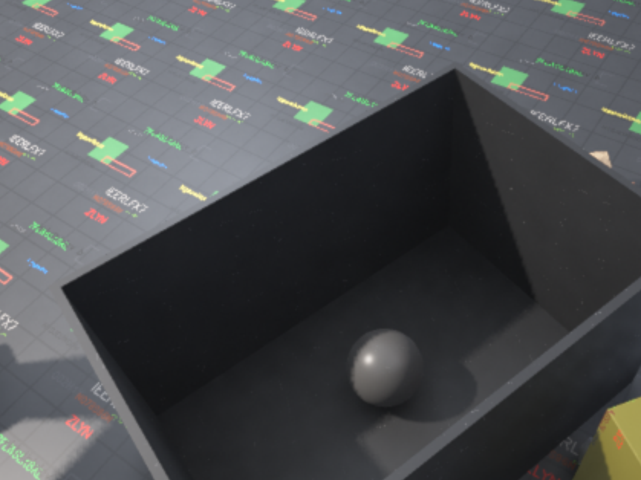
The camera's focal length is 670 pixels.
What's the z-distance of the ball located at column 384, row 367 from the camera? Approx. 58.1cm.
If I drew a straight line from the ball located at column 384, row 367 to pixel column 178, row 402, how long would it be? Approx. 21.3cm.
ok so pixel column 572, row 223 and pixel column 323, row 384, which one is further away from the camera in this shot Pixel column 323, row 384.
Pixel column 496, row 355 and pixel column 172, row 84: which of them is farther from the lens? Pixel column 172, row 84.
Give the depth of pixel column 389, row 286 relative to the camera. Approx. 71.3cm.
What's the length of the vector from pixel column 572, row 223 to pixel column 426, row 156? Approx. 15.7cm.
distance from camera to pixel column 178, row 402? Approx. 66.0cm.
